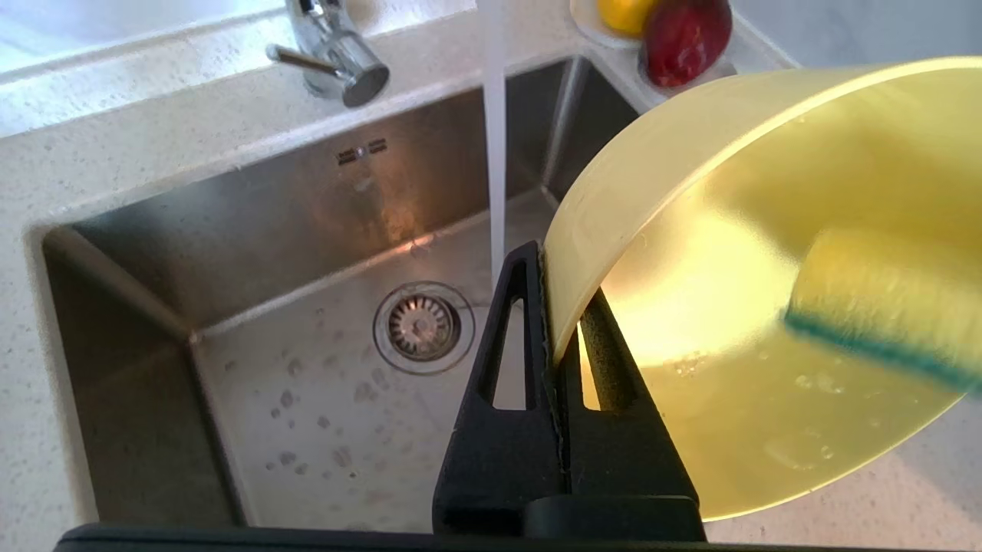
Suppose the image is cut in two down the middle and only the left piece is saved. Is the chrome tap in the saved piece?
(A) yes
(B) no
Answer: A
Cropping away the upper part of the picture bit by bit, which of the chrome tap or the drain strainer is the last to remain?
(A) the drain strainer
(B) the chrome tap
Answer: A
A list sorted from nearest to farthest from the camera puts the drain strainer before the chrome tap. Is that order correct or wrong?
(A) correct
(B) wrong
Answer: B
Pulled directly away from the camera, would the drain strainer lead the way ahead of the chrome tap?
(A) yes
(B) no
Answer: A
